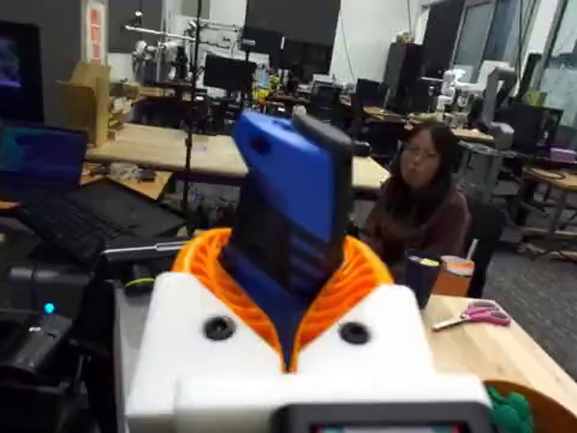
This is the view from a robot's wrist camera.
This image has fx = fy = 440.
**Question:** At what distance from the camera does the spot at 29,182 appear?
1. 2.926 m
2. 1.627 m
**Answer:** 2

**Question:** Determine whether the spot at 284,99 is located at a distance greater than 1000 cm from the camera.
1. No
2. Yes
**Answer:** 1

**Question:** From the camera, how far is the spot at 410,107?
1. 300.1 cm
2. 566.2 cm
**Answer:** 2

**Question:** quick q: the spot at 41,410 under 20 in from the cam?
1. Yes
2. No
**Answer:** 1

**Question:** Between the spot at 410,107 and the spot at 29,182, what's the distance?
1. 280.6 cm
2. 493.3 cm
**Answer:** 2

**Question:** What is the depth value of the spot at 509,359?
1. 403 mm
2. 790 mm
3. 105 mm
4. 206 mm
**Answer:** 2

